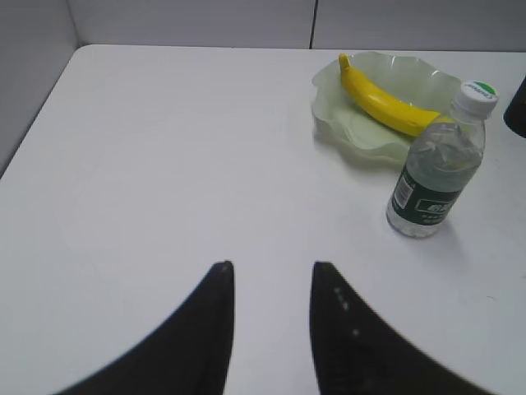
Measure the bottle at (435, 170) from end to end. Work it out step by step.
True size ≈ 16.7 cm
Edge pixels: (397, 230), (490, 86)
Apparent size = √((490 − 397)² + (230 − 86)²) = 171 px
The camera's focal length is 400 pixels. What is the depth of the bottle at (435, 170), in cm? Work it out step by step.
Depth = focal length × true size / apparent size = 400 × 16.7 / 171 = 39.1 cm
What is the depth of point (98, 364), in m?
0.331
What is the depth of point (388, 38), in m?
0.698
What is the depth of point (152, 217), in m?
0.436
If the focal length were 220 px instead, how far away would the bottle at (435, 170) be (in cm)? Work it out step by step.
Depth = focal length × true size / apparent size = 220 × 16.7 / 171 = 21.5 cm
